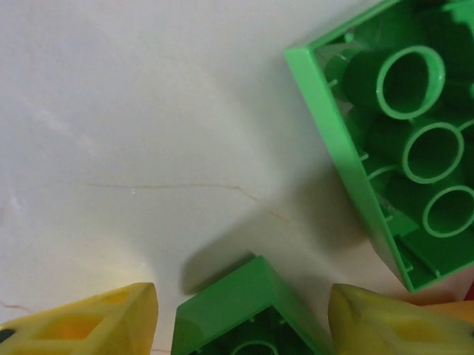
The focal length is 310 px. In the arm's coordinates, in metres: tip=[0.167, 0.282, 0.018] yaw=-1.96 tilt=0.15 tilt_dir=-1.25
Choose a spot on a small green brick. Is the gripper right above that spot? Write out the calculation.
Small green brick: at (249, 333)
Going straight down, the gripper lands at: (243, 298)
Offset right in the image: about -0.001 m
Offset up in the image: about 0.004 m
Image right, in the arm's axes = (cos(yaw), sin(yaw)) = (cos(-1.96), sin(-1.96)) = (-0.379, -0.925)
Image up, in the arm's axes = (-sin(yaw), cos(yaw)) = (0.925, -0.379)
Move = offset right * image right + offset up * image up = -0.001 * (-0.379, -0.925) + 0.004 * (0.925, -0.379) = (0.004, -0.001) m
Target = tip + move = (0.167, 0.282) + (0.004, -0.001) = (0.171, 0.281) m
Distance to move = sqrt(0.004^2 + (-0.001)^2) = 0.004 m
Lined up (within 0.02 m)? 0.004 < 0.02, so yes
